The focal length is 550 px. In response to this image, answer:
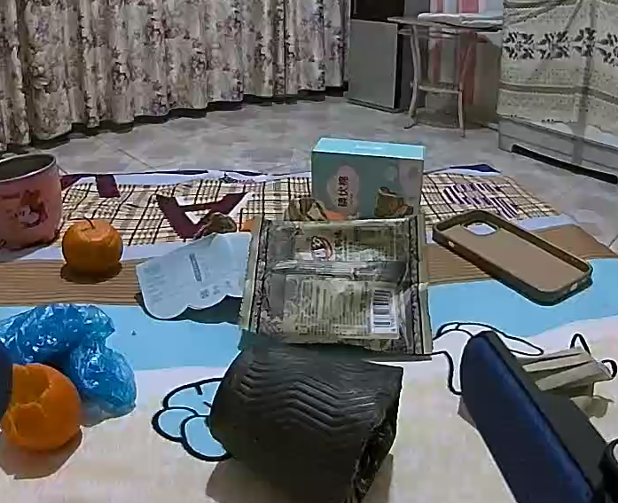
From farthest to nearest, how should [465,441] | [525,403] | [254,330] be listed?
[254,330] → [465,441] → [525,403]

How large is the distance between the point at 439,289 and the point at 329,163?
0.168m

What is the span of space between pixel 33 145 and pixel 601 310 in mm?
2437

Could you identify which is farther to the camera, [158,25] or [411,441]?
[158,25]

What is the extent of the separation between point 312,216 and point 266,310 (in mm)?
87

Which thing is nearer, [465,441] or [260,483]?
[260,483]

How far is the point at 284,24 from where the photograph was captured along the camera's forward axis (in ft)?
9.418

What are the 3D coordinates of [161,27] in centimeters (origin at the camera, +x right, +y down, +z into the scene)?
(-70.6, -109.4, 245.3)

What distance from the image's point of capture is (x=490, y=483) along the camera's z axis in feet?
0.822

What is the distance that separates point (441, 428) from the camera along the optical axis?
287mm

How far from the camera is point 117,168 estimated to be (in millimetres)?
2042

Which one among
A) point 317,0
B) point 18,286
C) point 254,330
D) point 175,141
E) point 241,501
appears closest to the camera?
point 241,501

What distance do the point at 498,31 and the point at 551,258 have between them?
2.348 meters

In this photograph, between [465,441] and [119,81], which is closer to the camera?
[465,441]

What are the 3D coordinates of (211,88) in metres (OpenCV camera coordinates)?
(-0.508, -0.861, 2.777)

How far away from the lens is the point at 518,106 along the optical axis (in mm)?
2259

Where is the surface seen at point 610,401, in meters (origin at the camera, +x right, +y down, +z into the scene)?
(0.191, 0.098, 0.299)

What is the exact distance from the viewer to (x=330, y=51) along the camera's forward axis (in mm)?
3124

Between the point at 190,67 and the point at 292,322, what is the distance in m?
2.572

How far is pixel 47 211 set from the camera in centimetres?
44.7

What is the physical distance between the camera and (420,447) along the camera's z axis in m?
0.275

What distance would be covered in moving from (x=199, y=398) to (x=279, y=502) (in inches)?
3.41

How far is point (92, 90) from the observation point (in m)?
2.344
